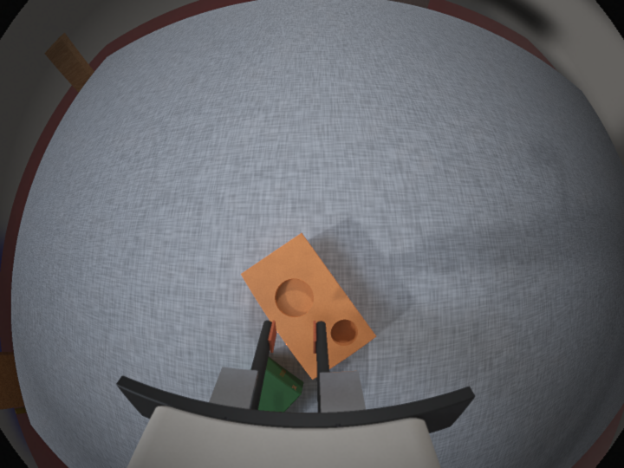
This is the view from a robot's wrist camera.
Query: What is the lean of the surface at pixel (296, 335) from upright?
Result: 90°
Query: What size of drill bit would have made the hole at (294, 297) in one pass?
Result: 1 inch
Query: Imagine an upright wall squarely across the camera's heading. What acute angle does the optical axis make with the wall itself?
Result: 16°
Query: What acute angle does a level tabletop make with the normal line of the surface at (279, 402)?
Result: 90°
